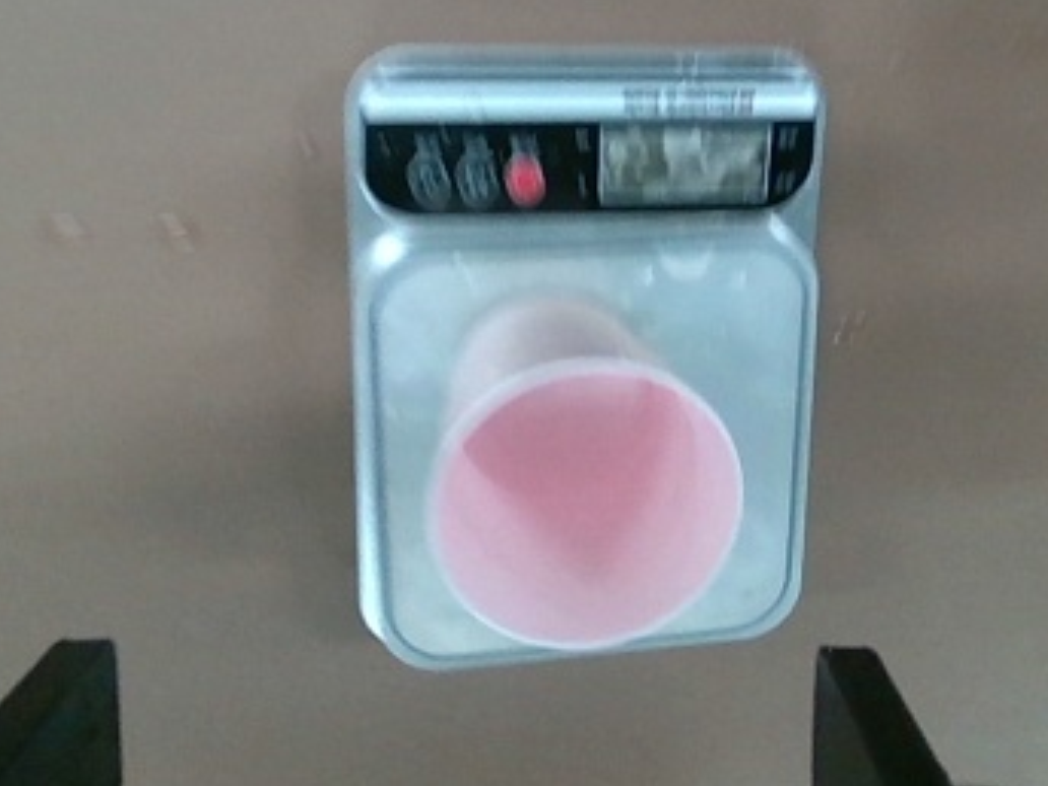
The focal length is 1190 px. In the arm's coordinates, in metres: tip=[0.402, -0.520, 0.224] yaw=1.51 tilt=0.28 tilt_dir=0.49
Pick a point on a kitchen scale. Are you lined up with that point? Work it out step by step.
Kitchen scale: pixel (586, 287)
Going straight down, the gripper lands at: (406, 216)
Gap right in the image ~ 0.052 m
Gap up in the image ~ -0.022 m
Image right, in the arm's axes = (cos(yaw), sin(yaw)) = (cos(1.51), sin(1.51)) = (0.061, 0.998)
Image up, in the arm's axes = (-sin(yaw), cos(yaw)) = (-0.998, 0.061)
Move = gap right * image right + gap up * image up = 0.052 * (0.061, 0.998) + (-0.022) * (-0.998, 0.061) = (0.025, 0.051) m
Goal = tip + move = (0.402, -0.520) + (0.025, 0.051) = (0.427, -0.469) m
Length of the move = sqrt(0.025**2 + 0.051**2) = 0.057 m
Lined up (within 0.02 m)? 0.057 >= 0.02, so no
